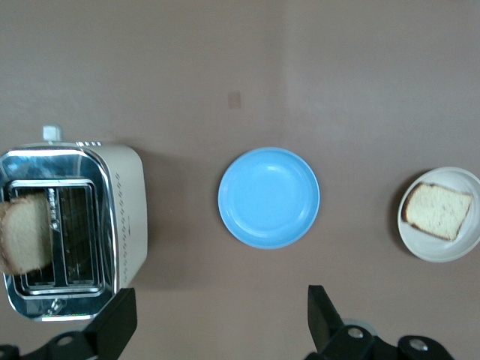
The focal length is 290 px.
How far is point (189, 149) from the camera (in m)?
0.565
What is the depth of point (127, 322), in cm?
13.9
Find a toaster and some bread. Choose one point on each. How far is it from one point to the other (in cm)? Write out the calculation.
Toaster: pixel (91, 181), depth ≈ 38.5 cm
Bread: pixel (436, 209), depth ≈ 59.5 cm
Difference across the image ≈ 60.4 cm
Depth difference = 59.5 - 38.5 = 21.0 cm
Distance = √(difference across the image² + depth difference²) = √(60.4² + 21.0²) = 63.9 cm
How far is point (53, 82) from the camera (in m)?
0.531
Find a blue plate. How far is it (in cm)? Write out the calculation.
Location: (268, 191)
Opposite edges: (218, 198), (319, 198)
Size in the image = 319 - 218 = 101 px
Physical size ≈ 20.0 cm
Depth = focal length × physical size / size in the image = 290 × 20.0 / 101 = 57.4 cm
